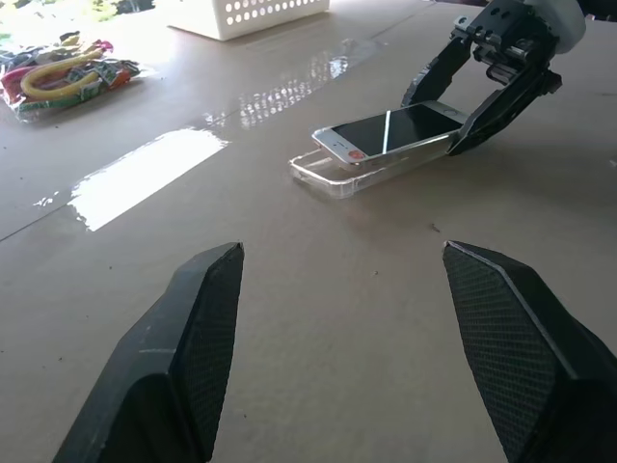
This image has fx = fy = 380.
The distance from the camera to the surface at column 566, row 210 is 23.2 centimeters.
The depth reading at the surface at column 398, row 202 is 24.3 centimeters.
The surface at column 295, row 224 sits 22.9 centimeters from the camera.
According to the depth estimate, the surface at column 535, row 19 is 24.1 centimeters from the camera.
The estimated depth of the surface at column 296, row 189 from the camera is 25.4 centimeters.
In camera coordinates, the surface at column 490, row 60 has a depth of 26.8 centimeters.
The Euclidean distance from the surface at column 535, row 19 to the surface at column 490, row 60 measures 3.5 centimeters.
